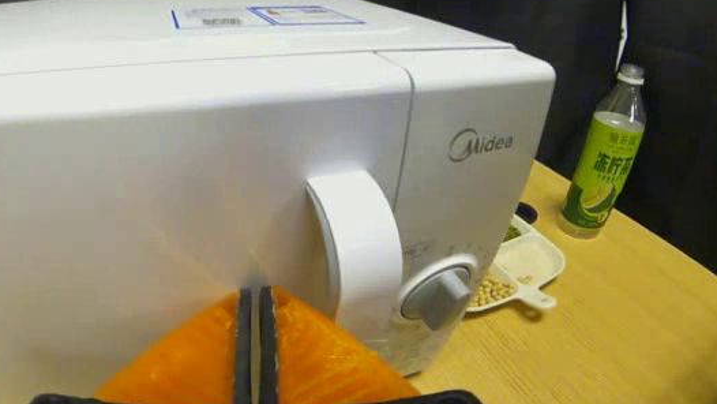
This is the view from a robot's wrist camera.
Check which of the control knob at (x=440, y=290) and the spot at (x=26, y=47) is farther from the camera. control knob at (x=440, y=290)
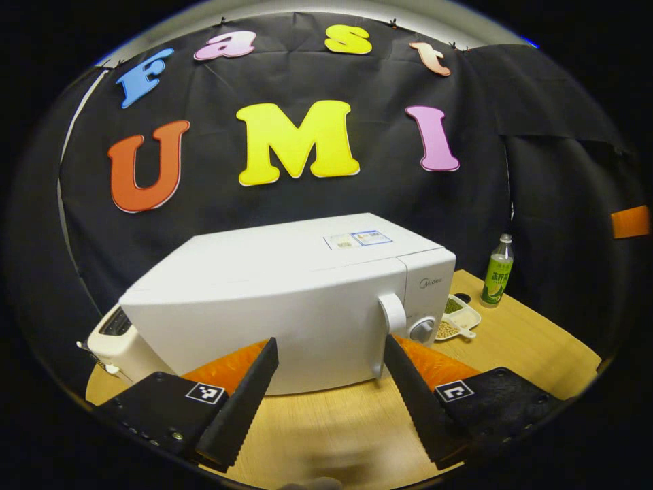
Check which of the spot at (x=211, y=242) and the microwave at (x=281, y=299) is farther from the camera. spot at (x=211, y=242)
